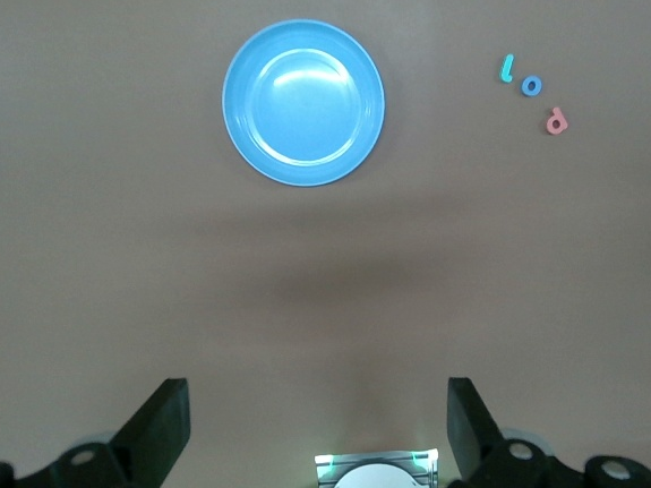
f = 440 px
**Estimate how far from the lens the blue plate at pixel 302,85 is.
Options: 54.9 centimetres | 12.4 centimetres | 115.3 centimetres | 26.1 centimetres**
54.9 centimetres

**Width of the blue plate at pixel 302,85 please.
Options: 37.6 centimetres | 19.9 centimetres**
19.9 centimetres

